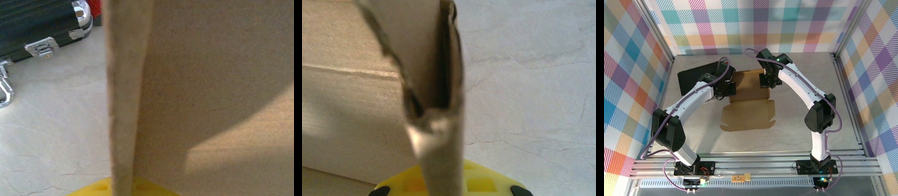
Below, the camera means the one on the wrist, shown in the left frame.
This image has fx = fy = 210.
sideways move to the case located at [4, 11] (inches) = left: 3.6
the case located at [4, 11] ahead of fingertips along the approach axis (inches) = 4.6
